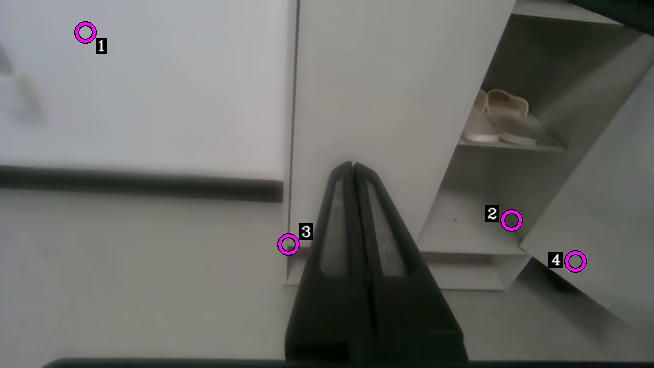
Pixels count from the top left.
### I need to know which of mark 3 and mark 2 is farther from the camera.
Farther: mark 2

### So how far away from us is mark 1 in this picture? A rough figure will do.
Its depth is about 63 cm.

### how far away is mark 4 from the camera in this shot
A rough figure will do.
60 cm or so.

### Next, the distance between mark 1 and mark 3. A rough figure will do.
roughly 56 cm

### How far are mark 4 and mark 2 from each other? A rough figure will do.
Best guess: 16 cm.

